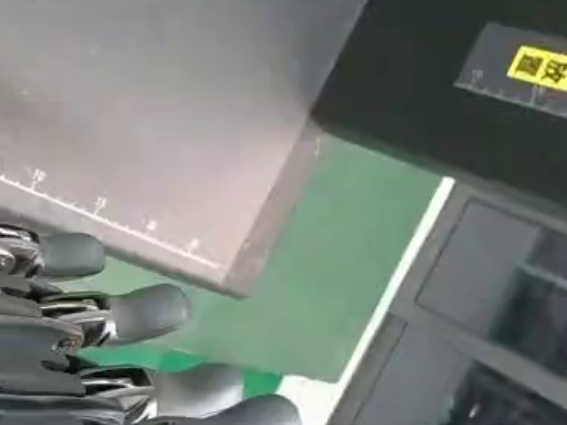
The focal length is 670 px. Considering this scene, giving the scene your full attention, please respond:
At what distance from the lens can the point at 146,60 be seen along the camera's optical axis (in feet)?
1.21

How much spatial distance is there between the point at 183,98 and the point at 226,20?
56mm

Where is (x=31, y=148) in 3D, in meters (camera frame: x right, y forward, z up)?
(-0.131, 0.329, 0.033)

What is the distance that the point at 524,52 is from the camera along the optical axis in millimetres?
460

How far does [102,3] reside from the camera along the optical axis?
1.076 feet

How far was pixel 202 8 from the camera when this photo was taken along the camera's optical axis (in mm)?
386

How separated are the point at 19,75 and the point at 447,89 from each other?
29.5cm

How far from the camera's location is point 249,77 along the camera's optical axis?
44.5 cm

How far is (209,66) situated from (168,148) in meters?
0.06

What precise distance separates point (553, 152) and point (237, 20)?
0.21 meters

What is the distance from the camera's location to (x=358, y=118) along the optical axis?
0.50 meters

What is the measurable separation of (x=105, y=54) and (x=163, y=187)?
0.11 metres

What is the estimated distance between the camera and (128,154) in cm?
38.5

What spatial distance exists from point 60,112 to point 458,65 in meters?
0.28

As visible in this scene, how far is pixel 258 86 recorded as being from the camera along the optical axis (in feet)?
1.50

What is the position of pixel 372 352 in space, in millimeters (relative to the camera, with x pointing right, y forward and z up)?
(325, 2733, -534)

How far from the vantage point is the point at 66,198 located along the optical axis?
1.188 ft

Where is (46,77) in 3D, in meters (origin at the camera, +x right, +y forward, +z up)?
(-0.120, 0.318, 0.068)
